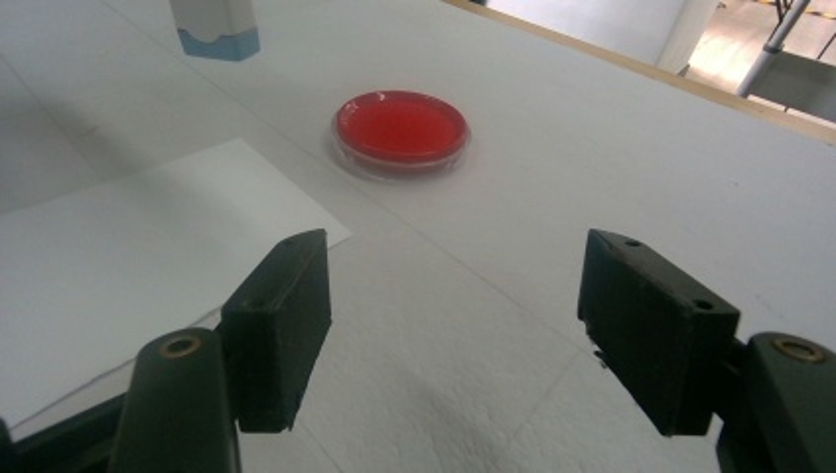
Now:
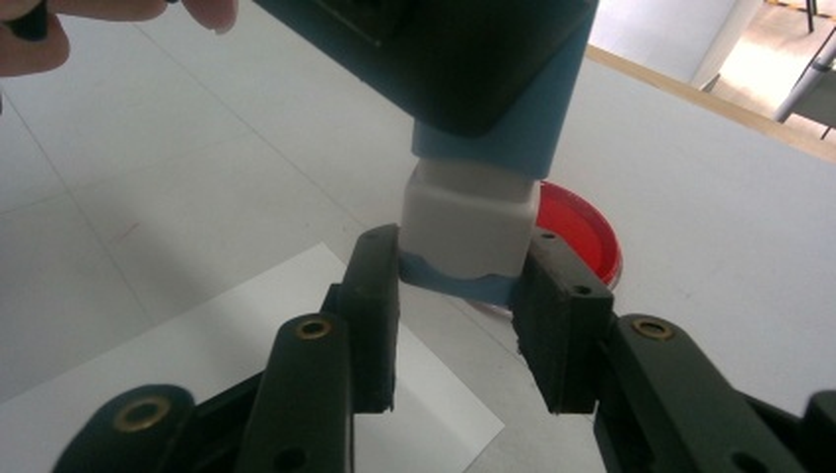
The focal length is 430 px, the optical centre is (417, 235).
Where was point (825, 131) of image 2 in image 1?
[783, 109]
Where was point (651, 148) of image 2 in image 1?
[531, 79]
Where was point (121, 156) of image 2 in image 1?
[83, 85]
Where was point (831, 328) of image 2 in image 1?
[632, 185]
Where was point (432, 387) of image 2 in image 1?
[301, 211]
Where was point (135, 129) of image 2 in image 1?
[96, 69]
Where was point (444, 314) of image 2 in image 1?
[321, 174]
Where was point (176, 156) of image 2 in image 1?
[128, 85]
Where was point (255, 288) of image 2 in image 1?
[178, 159]
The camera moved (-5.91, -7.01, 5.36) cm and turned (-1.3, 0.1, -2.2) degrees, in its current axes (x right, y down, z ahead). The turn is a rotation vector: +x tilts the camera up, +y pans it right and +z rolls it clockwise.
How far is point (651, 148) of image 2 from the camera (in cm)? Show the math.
Same point in image 1: (531, 79)
Lens distortion: small
Corrected for the turn = (531, 79) rotated by (1.3, -0.1, 2.2) degrees = (537, 72)
Disparity in x = 537 − 651 = -114 px
Pixels from centre = 537 − 417 = 120 px
Depth = (focal length × move right − pixels from centre × move ahead) / disparity = (430 × (-5.91) − 120 × 5.36) / (-114) = (-2541.3 − 643.2) / (-114) = -3184.5 / (-114) = 27.9 cm
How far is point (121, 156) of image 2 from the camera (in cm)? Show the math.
Same point in image 1: (83, 85)
Lens distortion: small
Corrected for the turn = (83, 85) rotated by (1.3, -0.1, 2.2) degrees = (85, 61)
Disparity in y = 61 − 156 = -95 px
Pixels from centre = 61 − 235 = -174 px
Depth = (focal length × move down − pixels from centre × move ahead) / disparity = (430 × (-7.01) − (-174) × 5.36) / (-95) = (-3014.3 − (-932.64)) / (-95) = -2081.66 / (-95) = 21.9 cm
